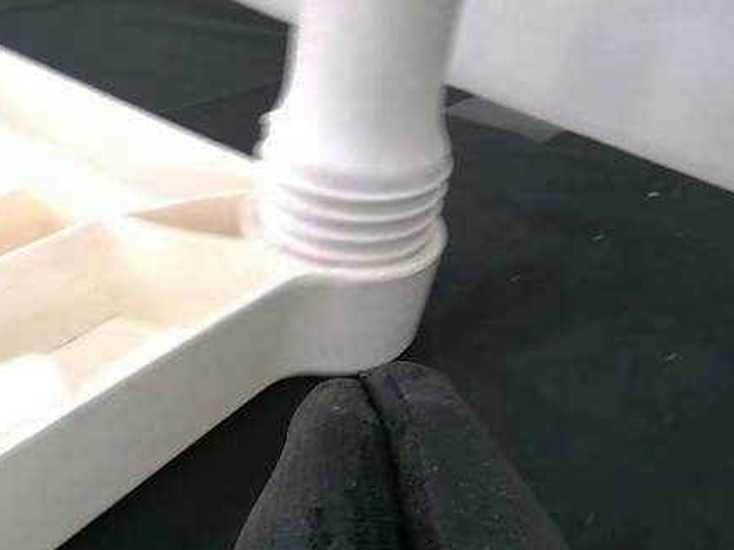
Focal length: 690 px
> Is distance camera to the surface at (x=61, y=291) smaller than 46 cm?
yes
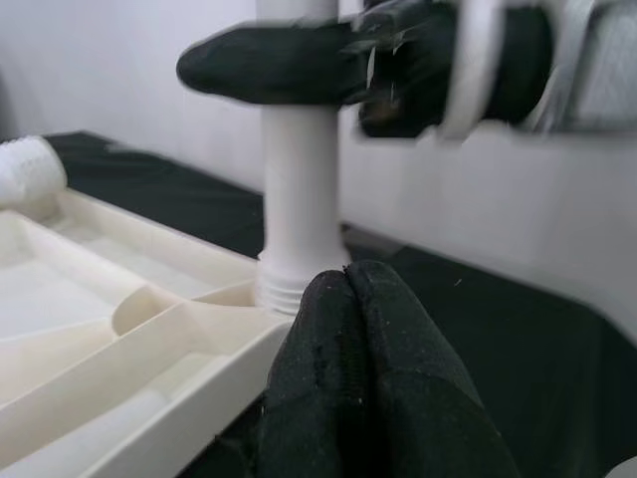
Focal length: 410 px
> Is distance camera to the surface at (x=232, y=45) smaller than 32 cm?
yes
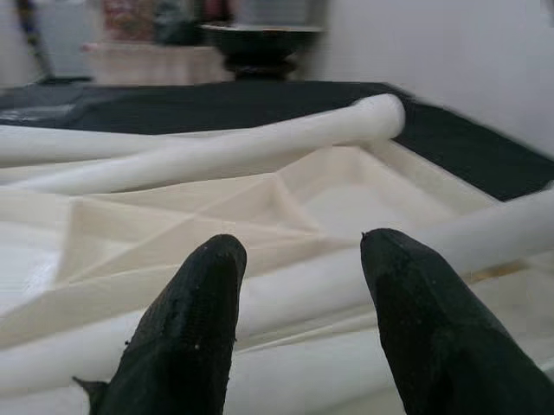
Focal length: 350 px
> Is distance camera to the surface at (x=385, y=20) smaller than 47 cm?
no
